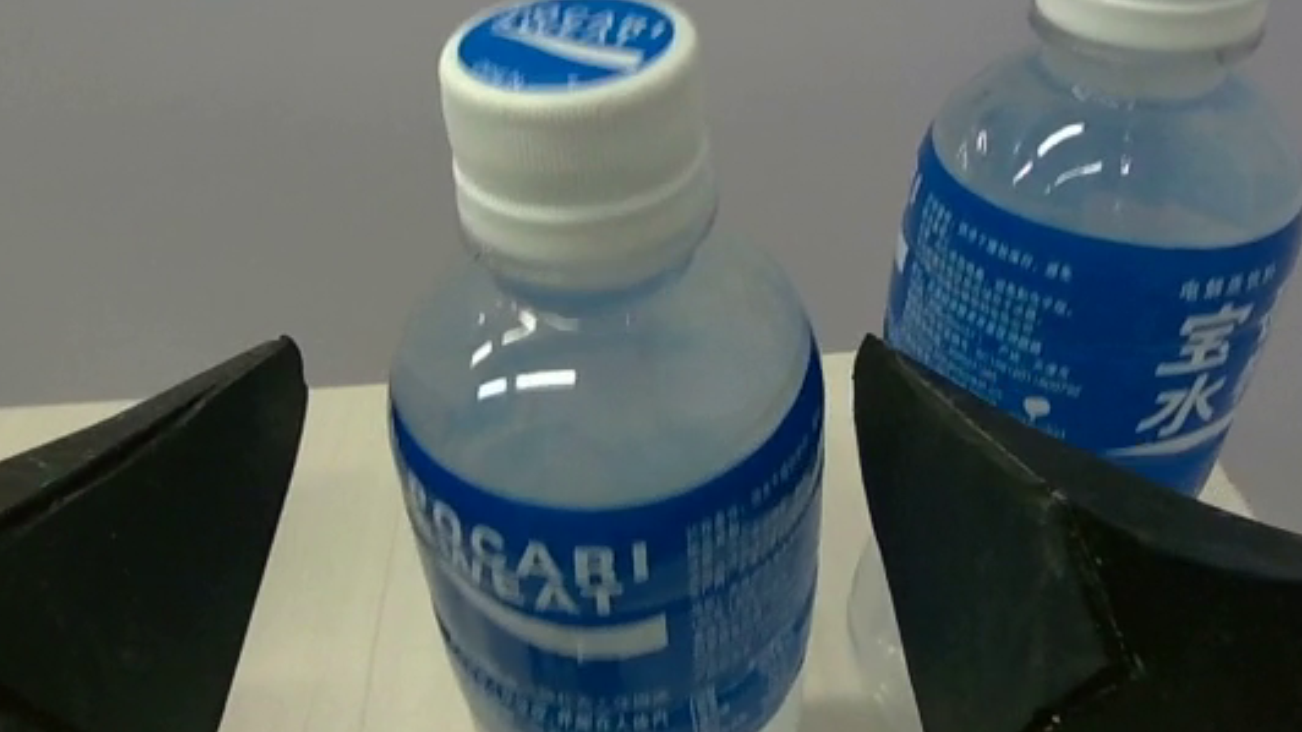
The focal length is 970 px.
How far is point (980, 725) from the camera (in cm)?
9.7
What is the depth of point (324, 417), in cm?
34.6
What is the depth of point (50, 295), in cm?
49.9
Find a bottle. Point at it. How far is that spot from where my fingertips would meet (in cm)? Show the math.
Where the fingertips would meet: pixel (572, 366), depth ≈ 14.9 cm
Bottle: pixel (605, 385), depth ≈ 11.1 cm
Ahead = object depth - fingertip depth = 11.1 - 14.9 = -3.8 cm
Right of the fingertips ≈ 0.5 cm
Down from the fingertips ≈ -0.3 cm
Total distance = sqrt(ahead^2 + right^2 + down^2) = sqrt((-3.8)^2 + 0.5^2 + (-0.3)^2) = 3.8 cm
